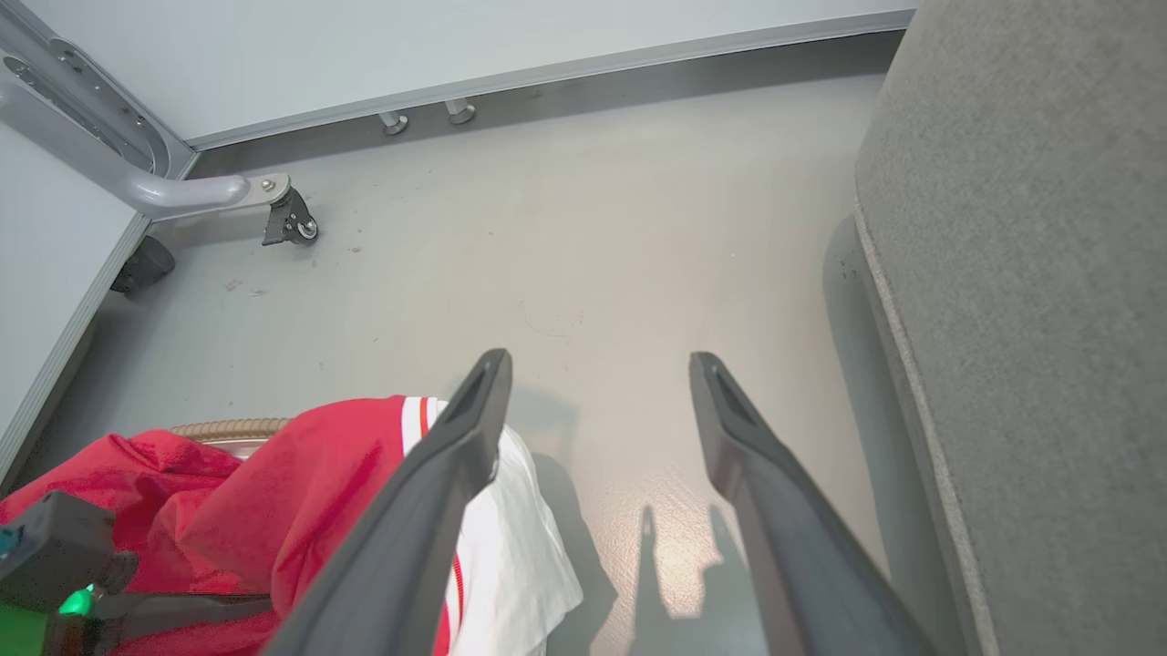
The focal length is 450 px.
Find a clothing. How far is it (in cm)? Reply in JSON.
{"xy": [301, 493], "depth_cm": 22.8}
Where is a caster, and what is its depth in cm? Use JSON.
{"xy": [290, 219], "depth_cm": 52.1}
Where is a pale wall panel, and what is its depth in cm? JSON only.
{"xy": [456, 46], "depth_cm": 48.2}
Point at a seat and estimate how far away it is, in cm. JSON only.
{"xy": [1030, 274], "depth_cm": 14.6}
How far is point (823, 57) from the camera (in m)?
0.528
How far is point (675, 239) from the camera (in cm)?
44.9
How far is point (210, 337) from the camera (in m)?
0.529
